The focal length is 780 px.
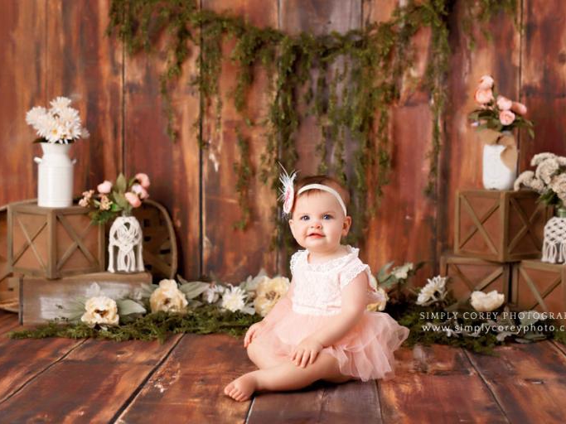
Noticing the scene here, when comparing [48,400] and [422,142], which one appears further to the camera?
[422,142]

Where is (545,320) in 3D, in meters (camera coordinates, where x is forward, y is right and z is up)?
(2.60, 0.88, -0.36)

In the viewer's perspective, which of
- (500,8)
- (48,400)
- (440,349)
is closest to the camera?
(48,400)

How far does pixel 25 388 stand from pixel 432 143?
1.77m

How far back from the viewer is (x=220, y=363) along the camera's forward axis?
2.26 metres

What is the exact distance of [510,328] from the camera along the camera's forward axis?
254 centimetres

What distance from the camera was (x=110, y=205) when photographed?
2.81 meters

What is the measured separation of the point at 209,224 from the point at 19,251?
2.41ft

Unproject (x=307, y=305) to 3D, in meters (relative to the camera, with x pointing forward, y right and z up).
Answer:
(2.18, 0.07, -0.26)

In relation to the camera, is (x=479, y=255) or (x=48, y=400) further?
(x=479, y=255)

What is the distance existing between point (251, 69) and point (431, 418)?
68.0 inches

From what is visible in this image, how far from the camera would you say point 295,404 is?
6.18ft

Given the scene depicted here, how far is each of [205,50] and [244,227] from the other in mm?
712

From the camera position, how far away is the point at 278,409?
6.03 feet

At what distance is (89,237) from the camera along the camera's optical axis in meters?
2.81

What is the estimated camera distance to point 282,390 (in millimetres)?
1963

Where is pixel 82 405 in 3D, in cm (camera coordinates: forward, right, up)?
(184, -47, -45)

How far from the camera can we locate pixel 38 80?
3.13m

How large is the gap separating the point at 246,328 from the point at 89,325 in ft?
1.70

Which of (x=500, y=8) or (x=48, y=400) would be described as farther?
(x=500, y=8)

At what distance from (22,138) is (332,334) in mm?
1731

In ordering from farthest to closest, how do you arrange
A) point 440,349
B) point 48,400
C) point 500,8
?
point 500,8, point 440,349, point 48,400

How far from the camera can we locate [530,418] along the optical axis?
178 cm
